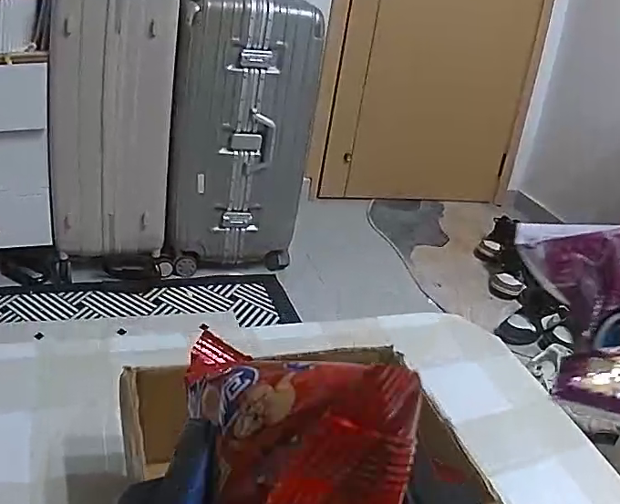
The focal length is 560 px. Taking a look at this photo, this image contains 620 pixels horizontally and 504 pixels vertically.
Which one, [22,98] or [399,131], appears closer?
[22,98]

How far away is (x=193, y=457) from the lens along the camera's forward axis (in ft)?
0.331

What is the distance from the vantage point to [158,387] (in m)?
0.516

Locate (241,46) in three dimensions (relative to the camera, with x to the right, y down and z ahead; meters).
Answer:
(-0.185, -0.562, 1.469)

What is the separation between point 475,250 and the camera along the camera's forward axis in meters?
2.331

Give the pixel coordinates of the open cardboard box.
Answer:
(149, 424)

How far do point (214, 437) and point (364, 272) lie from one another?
1902mm

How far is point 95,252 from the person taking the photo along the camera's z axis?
1628 mm

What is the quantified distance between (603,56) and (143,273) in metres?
2.294

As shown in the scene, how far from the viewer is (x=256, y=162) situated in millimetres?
1652

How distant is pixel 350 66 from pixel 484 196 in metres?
1.130

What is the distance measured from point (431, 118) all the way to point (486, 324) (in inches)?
46.51

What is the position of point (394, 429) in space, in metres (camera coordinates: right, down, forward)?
(0.014, 0.030, 0.092)

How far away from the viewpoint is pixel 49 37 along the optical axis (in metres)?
1.294

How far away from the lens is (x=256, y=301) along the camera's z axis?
1.675 meters

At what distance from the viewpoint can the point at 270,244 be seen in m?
1.813

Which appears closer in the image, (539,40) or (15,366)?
(15,366)

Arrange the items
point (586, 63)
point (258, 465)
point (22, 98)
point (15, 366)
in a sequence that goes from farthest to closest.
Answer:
1. point (586, 63)
2. point (22, 98)
3. point (15, 366)
4. point (258, 465)

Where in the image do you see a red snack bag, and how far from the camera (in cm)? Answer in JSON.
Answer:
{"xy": [301, 496], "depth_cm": 9.1}
